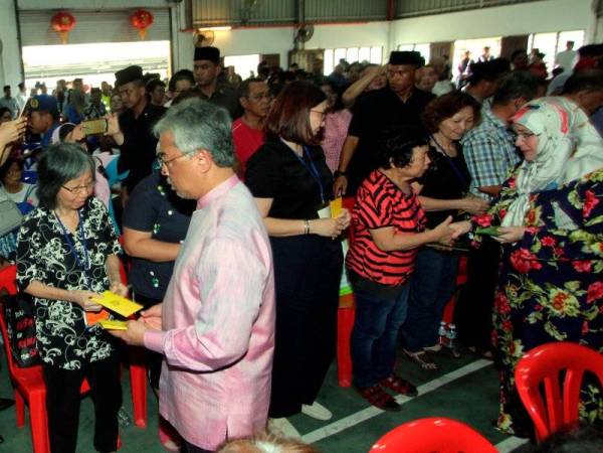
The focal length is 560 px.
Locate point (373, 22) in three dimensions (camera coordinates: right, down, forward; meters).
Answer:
(2.45, -6.95, 19.02)

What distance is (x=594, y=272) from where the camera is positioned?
2.37m

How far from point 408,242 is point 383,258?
0.17 meters

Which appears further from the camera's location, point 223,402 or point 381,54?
point 381,54

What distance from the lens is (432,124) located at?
3.23m

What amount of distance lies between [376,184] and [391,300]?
63 cm

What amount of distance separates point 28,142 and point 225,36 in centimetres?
1064

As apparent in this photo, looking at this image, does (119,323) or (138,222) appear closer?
(119,323)

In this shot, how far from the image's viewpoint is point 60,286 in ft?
7.63

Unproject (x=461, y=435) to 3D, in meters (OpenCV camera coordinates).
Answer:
(0.44, 0.57, 1.53)

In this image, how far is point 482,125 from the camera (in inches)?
131

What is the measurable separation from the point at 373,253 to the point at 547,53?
45.7 ft

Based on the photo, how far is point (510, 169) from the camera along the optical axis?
9.75ft

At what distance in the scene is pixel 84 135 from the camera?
3.29 metres

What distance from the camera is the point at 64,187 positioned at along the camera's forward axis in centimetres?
227

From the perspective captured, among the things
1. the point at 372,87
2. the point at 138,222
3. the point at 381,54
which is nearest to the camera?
the point at 138,222

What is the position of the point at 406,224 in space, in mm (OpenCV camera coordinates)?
(528, -8, 2799)

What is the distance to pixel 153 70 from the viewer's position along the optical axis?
15039mm

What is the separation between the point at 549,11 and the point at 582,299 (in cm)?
1396

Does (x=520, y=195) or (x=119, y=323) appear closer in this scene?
(x=119, y=323)

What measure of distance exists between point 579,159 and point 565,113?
22 cm

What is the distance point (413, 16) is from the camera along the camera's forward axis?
18484 mm

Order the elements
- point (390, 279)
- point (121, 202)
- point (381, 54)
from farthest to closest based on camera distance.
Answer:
point (381, 54) > point (121, 202) > point (390, 279)
